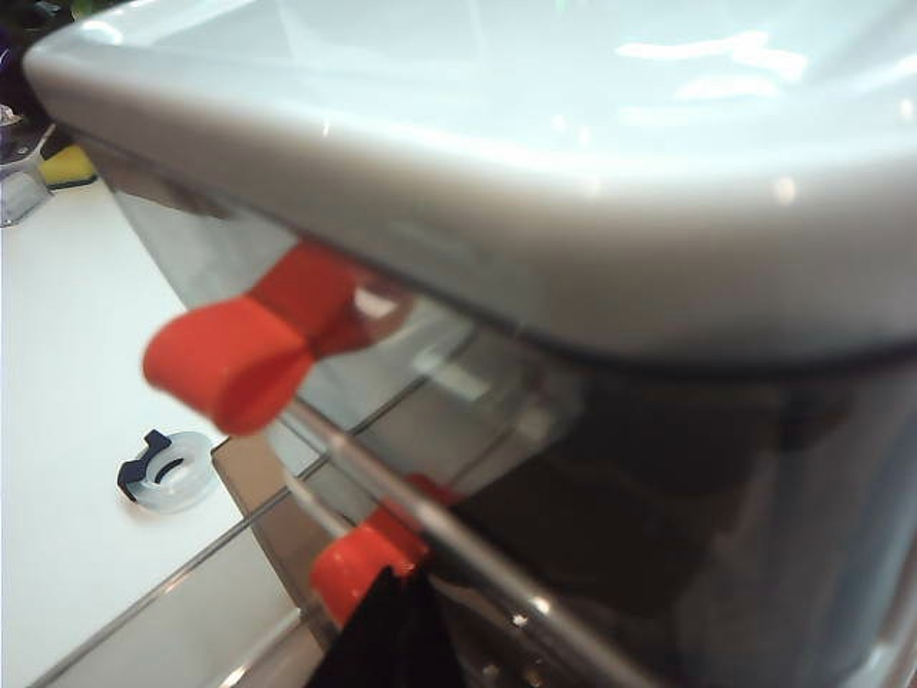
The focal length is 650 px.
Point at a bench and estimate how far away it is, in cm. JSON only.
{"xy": [86, 359], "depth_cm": 50.2}
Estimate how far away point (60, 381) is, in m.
0.48
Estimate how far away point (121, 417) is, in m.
0.44
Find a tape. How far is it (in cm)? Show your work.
Location: (171, 470)
Opposite edges: (164, 512), (170, 435)
Span in pixels = √((170 − 164)² + (512 − 435)²) = 77 px
Physical span ≈ 4.6 cm
Distance = focal length × physical span ÷ span in pixels = 650 × 4.6 ÷ 77 = 38.8 cm
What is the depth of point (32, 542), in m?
0.37
